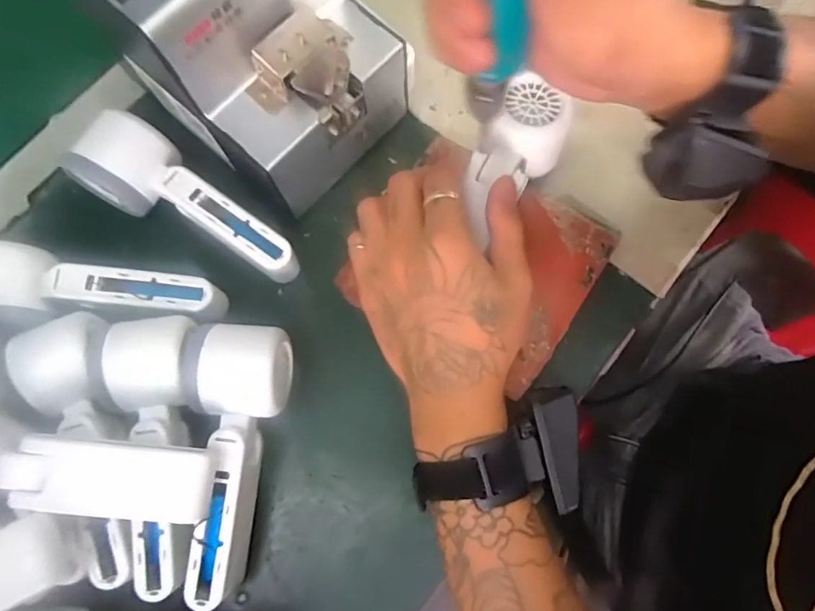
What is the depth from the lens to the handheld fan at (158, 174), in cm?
35.2
